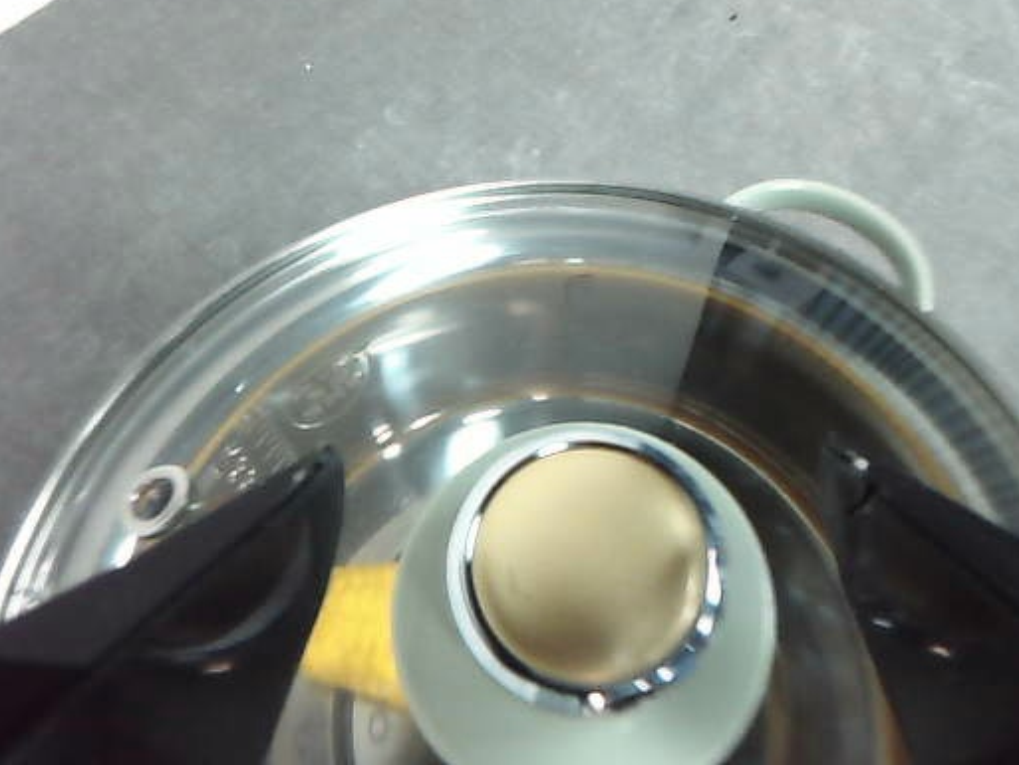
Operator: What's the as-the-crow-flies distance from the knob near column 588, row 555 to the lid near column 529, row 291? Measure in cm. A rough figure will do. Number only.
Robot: 12
